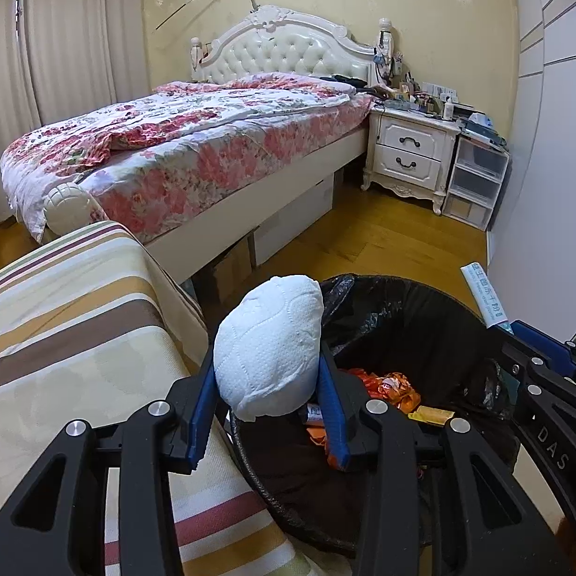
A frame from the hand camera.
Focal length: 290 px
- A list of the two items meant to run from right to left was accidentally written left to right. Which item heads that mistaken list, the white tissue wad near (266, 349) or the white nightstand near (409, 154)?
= the white tissue wad
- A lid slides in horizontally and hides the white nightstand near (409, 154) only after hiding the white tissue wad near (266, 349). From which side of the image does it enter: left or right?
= left
